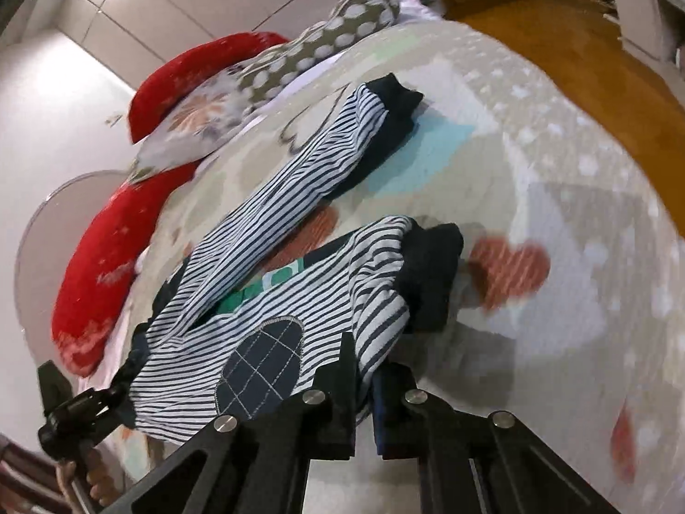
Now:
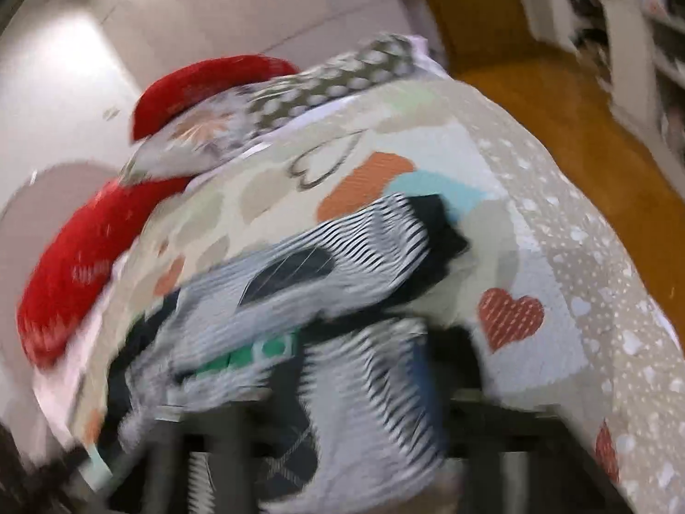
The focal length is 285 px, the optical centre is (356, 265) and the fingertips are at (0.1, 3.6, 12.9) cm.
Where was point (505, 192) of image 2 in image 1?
[497, 125]
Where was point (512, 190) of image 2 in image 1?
[506, 122]
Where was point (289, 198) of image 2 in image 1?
[278, 166]
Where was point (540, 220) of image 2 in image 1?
[541, 152]
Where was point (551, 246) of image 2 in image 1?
[557, 180]
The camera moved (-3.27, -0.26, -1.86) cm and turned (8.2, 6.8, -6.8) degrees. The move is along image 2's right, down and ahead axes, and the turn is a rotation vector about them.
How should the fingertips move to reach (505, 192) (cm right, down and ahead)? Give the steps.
In image 1: (497, 125)
Lens distortion: too large to triangulate
Depth ≈ 19.5 cm
Right of the camera ≈ 11.6 cm
Down from the camera ≈ -5.7 cm
Offset = (right, down, depth) - fingertips = (11.6, -5.7, 19.5) - (0.1, 3.6, 12.9) = (11.5, -9.3, 6.6) cm
Would closing now pinch that exact spot? no
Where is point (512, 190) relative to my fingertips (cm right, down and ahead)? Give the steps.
In image 1: (506, 122)
Lens distortion: too large to triangulate
Depth ≈ 19.3 cm
Right of the camera ≈ 12.2 cm
Down from the camera ≈ -5.9 cm
Offset = (right, down, depth) - fingertips = (12.2, -5.9, 19.3) - (0.1, 3.6, 12.9) = (12.1, -9.5, 6.4) cm
Would closing now pinch that exact spot? no
